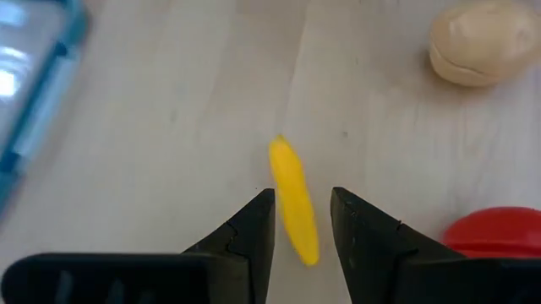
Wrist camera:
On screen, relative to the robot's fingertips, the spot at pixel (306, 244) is lower.
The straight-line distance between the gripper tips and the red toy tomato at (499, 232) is 3.4 in.
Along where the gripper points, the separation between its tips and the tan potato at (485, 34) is 2.0 in.
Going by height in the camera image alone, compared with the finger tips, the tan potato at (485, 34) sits higher.
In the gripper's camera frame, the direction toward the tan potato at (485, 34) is up.
